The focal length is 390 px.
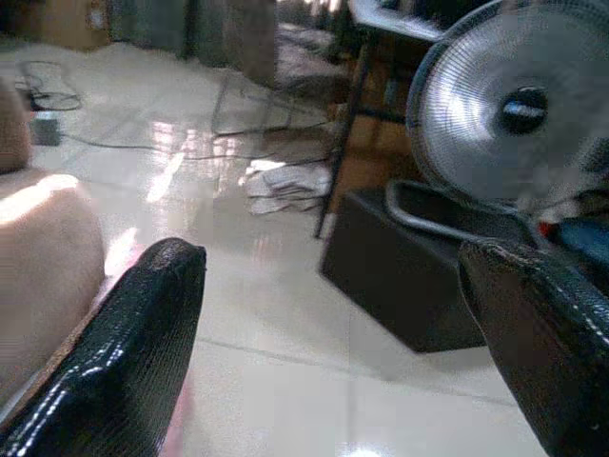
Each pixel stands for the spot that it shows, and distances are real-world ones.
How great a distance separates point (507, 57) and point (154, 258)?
0.919 m

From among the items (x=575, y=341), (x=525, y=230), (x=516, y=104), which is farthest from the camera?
(x=525, y=230)

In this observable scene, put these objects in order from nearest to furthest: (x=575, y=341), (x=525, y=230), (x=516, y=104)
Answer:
1. (x=575, y=341)
2. (x=516, y=104)
3. (x=525, y=230)

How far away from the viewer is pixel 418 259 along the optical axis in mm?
912

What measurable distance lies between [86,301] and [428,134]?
0.752 metres

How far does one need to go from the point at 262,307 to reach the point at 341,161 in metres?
0.489

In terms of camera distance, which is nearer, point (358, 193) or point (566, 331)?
point (566, 331)

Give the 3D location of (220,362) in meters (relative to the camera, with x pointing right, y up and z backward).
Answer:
(-0.191, -0.314, -0.910)

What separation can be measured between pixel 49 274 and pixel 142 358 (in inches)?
24.15

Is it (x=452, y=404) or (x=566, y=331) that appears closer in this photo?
(x=566, y=331)

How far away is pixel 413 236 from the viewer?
3.002ft

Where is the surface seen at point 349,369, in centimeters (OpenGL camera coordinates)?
(11.6, -34.8, -95.5)

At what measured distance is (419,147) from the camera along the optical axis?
2.953 feet

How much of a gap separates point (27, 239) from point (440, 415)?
90.2 centimetres

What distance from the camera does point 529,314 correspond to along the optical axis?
0.237 ft

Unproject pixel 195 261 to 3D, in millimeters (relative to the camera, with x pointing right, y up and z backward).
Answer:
(-25, -8, -91)

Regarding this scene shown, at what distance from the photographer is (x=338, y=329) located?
1.045 m

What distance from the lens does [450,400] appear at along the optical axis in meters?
0.938

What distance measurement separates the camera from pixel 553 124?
80.4cm

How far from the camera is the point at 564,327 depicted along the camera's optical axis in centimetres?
6.3

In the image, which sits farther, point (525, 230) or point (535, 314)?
point (525, 230)

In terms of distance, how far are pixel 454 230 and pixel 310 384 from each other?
49.2 centimetres

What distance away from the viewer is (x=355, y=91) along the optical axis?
3.445 ft
